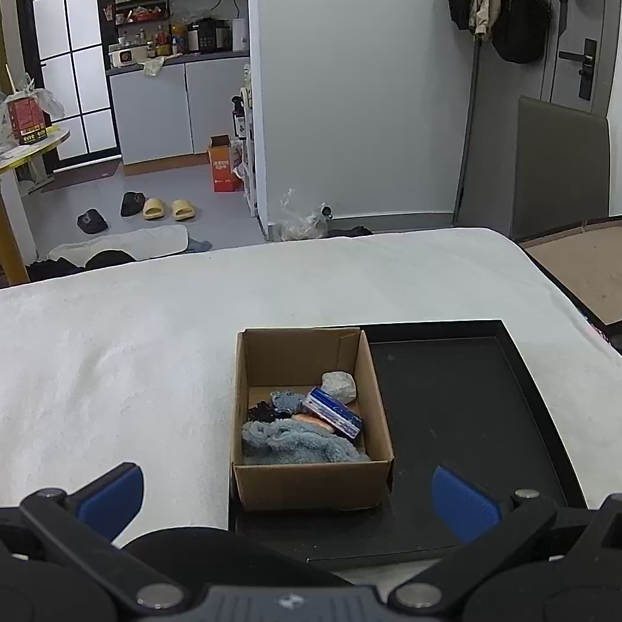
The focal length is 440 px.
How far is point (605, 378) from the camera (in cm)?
56.5
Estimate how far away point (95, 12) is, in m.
2.11
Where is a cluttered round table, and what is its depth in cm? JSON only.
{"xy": [6, 164], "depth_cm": 81.8}
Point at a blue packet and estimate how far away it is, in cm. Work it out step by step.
Location: (335, 412)
Edge pixels: (306, 394), (361, 432)
Span in the image = sqrt((361 - 306)^2 + (432 - 394)^2) = 67 px
True span: about 7.4 cm
Distance = focal length * true span / span in the image = 440 * 7.4 / 67 = 48.6 cm
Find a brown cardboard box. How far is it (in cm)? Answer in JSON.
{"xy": [313, 482], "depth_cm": 40.0}
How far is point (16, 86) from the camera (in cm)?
226.6
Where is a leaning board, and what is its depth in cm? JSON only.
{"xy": [592, 268], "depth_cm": 81.5}
